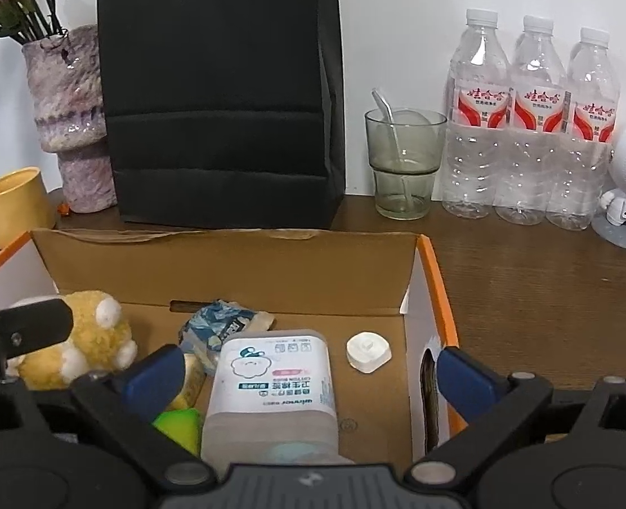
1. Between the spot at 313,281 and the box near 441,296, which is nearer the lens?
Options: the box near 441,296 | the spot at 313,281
the box near 441,296
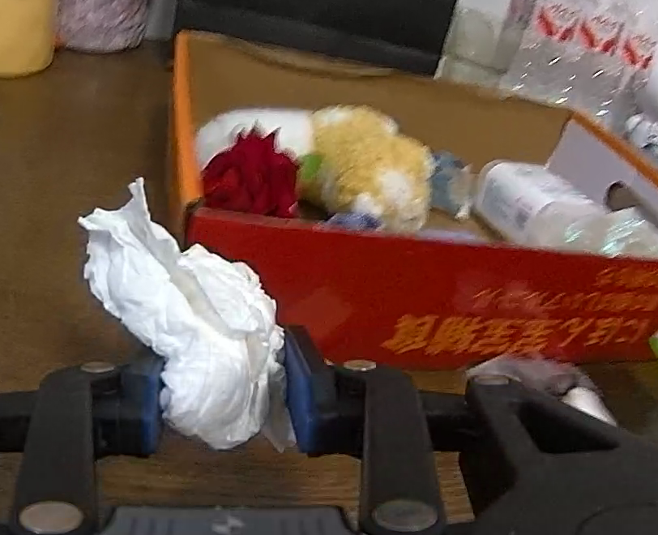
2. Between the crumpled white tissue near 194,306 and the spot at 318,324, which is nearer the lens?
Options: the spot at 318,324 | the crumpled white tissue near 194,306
the crumpled white tissue near 194,306
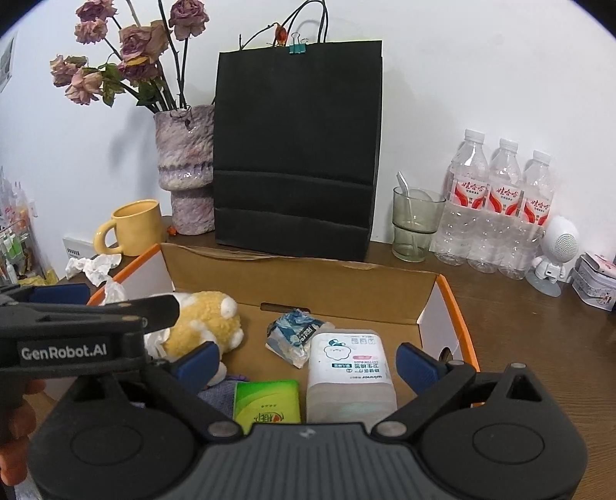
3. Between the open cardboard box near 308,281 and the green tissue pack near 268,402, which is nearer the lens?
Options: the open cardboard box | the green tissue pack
the green tissue pack
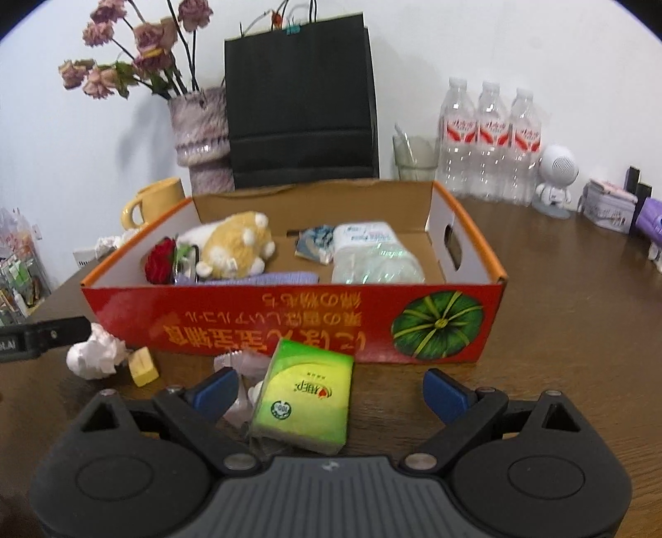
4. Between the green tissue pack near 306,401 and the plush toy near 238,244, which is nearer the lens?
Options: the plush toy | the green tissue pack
the green tissue pack
